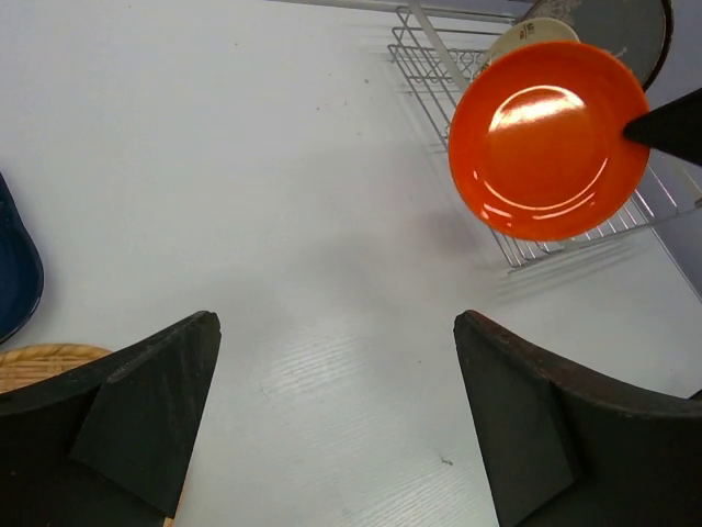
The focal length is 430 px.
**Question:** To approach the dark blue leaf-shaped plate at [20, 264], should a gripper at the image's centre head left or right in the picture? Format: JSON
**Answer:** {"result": "left"}

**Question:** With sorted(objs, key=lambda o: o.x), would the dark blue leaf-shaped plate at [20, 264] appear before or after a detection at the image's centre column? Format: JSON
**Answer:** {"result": "before"}

